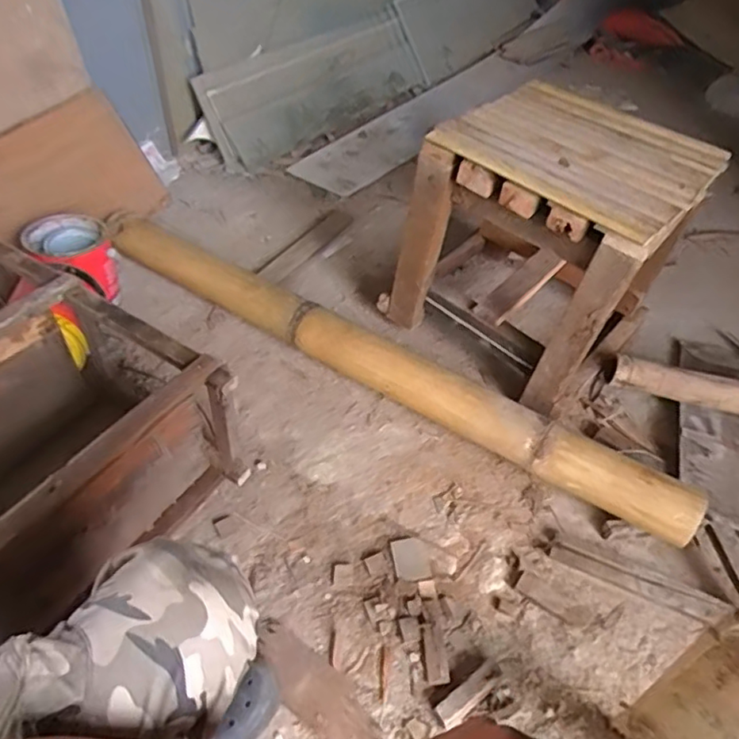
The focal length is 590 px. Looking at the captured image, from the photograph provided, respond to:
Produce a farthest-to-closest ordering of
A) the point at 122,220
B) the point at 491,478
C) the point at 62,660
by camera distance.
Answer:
the point at 122,220, the point at 491,478, the point at 62,660

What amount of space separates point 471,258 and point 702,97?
1.48 meters

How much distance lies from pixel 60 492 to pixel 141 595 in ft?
1.12

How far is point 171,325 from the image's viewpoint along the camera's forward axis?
1.19 metres

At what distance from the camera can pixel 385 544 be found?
92.8 cm

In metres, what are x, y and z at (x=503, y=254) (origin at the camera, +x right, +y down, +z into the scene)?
(0.317, -0.272, 1.382)

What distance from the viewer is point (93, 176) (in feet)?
4.08

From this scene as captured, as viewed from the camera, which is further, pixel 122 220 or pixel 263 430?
pixel 122 220

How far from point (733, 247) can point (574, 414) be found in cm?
78.5

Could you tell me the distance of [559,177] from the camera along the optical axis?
88.6 cm

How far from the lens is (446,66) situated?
226.4cm

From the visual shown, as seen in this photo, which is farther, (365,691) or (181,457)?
(181,457)

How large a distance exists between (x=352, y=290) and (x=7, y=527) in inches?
33.30

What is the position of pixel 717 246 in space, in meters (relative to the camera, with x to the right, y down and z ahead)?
(0.892, -0.316, 1.498)

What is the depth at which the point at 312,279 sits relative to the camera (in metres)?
1.32

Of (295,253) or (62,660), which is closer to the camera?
(62,660)

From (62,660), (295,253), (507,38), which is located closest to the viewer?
(62,660)

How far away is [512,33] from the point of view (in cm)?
240.6

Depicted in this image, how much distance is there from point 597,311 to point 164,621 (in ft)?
2.42

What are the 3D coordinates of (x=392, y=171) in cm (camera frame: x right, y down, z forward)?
(6.4, -56.0, 165.7)

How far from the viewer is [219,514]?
0.95 meters

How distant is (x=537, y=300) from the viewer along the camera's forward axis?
1311 mm

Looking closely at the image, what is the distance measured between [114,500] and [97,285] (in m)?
0.47
